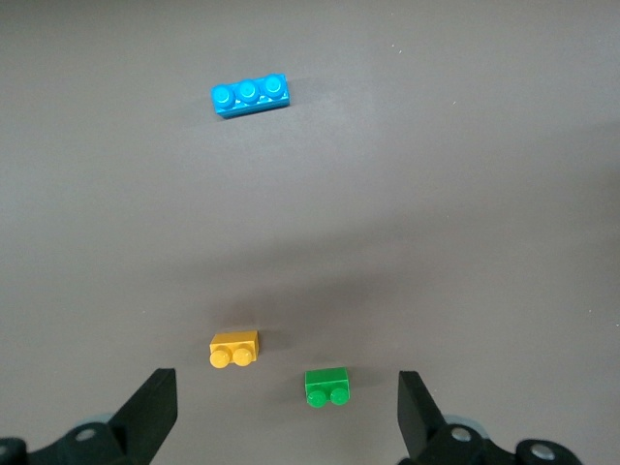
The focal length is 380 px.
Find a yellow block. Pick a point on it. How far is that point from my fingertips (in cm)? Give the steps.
Where the fingertips would meet: pixel (289, 378), depth ≈ 16.4 cm
Yellow block: pixel (237, 348), depth ≈ 52.1 cm
Ahead = object depth - fingertip depth = 52.1 - 16.4 = 35.7 cm
Right of the fingertips ≈ -9.4 cm
Down from the fingertips ≈ 9.3 cm
Distance = √(ahead² + right² + down²) = √(35.7² + (-9.4)² + 9.3²) = 38.1 cm
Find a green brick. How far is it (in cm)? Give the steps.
Location: (325, 385)
Edges: (305, 390), (349, 384)
Span in pixels = √((349 - 305)² + (390 - 384)²) = 44 px
True span ≈ 6.4 cm
Distance = focal length × true span / span in pixels = 380 × 6.4 / 44 = 55.3 cm
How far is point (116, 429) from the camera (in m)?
0.12
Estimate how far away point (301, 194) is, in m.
0.53
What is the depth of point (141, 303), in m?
0.55
